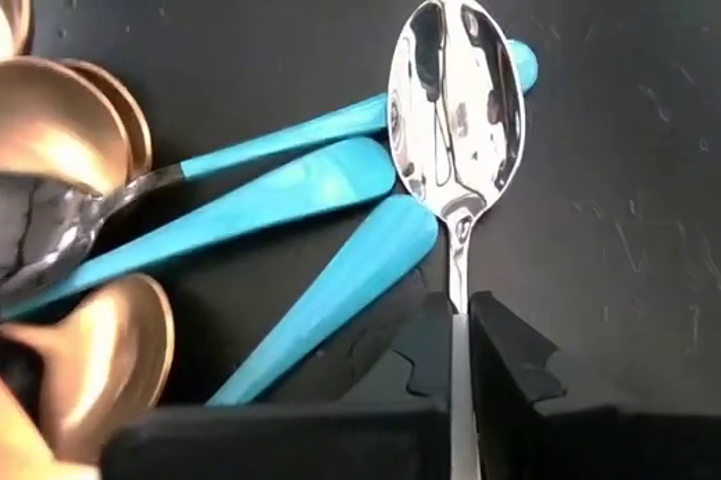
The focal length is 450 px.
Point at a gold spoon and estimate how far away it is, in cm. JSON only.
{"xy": [106, 348], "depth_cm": 10.2}
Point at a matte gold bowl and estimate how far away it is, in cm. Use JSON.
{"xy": [47, 131], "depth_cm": 10.9}
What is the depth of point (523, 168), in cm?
12.2
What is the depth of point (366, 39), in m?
0.130
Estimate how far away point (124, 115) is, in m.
0.113
